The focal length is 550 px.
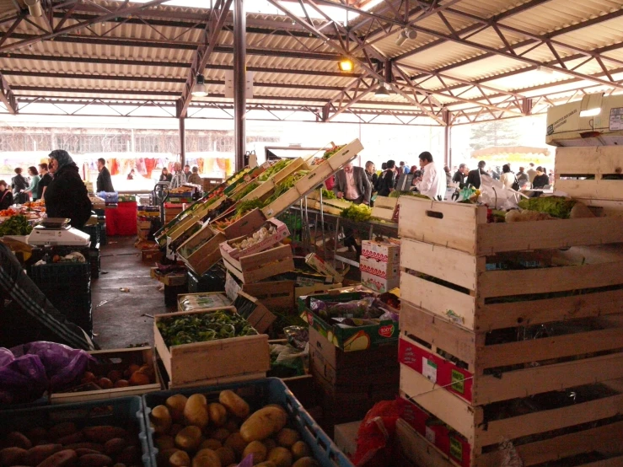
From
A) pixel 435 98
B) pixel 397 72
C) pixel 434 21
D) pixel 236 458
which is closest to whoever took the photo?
pixel 236 458

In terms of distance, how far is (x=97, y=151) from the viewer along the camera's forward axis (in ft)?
69.1

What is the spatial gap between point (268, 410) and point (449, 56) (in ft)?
40.8

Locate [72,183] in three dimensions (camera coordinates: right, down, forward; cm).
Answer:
(-280, -59, 648)

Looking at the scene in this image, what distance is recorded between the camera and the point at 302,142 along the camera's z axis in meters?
24.2

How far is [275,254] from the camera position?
5137mm

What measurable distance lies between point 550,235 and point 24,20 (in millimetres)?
11440

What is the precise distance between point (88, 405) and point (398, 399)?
1.43m

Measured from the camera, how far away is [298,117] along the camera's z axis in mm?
20578

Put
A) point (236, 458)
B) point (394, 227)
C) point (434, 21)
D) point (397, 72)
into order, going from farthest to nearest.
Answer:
point (397, 72), point (434, 21), point (394, 227), point (236, 458)

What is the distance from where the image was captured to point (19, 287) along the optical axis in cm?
311

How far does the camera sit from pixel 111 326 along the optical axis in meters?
5.68

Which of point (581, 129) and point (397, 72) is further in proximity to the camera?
point (397, 72)

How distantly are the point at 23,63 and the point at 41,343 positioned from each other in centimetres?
1317

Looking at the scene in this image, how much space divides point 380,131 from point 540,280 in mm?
24082

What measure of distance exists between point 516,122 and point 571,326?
33095mm

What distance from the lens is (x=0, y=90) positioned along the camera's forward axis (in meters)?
14.7

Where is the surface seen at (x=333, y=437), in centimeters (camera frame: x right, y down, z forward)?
(13, 116, 317)

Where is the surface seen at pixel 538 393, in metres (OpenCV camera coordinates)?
(0.98, 0.69, 2.39)

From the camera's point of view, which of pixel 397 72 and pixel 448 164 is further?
pixel 448 164

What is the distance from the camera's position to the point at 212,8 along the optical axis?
11.2 meters

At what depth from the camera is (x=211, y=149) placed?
22.4 meters

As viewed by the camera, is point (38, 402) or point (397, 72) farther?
point (397, 72)
